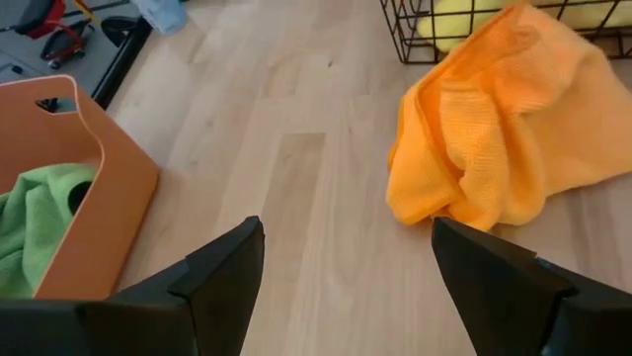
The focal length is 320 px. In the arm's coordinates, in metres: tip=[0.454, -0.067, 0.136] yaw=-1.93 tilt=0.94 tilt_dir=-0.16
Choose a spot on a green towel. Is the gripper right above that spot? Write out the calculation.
Green towel: at (40, 204)
Spot straight below the gripper: (387, 311)
Offset right in the picture ~ -0.297 m
Offset up in the picture ~ 0.095 m
Picture right, in the arm's axes = (cos(yaw), sin(yaw)) = (cos(-1.93), sin(-1.93)) = (-0.352, -0.936)
Picture up, in the arm's axes = (-sin(yaw), cos(yaw)) = (0.936, -0.352)
Move = offset right * picture right + offset up * picture up = -0.297 * (-0.352, -0.936) + 0.095 * (0.936, -0.352) = (0.193, 0.245) m
Goal = tip + move = (0.454, -0.067) + (0.193, 0.245) = (0.647, 0.178) m
Length of the move = sqrt(0.193**2 + 0.245**2) = 0.312 m
Lined up (within 0.02 m)? 0.312 >= 0.02, so no
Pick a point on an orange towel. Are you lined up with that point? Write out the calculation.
Orange towel: at (514, 130)
Spot straight below the gripper: (387, 311)
Offset right in the picture ~ 0.089 m
Offset up in the picture ~ 0.079 m
Picture right, in the arm's axes = (cos(yaw), sin(yaw)) = (cos(-1.93), sin(-1.93)) = (-0.352, -0.936)
Picture up, in the arm's axes = (-sin(yaw), cos(yaw)) = (0.936, -0.352)
Move = offset right * picture right + offset up * picture up = 0.089 * (-0.352, -0.936) + 0.079 * (0.936, -0.352) = (0.043, -0.111) m
Goal = tip + move = (0.454, -0.067) + (0.043, -0.111) = (0.497, -0.178) m
Length of the move = sqrt(0.043**2 + (-0.111)**2) = 0.119 m
Lined up (within 0.02 m)? 0.119 >= 0.02, so no
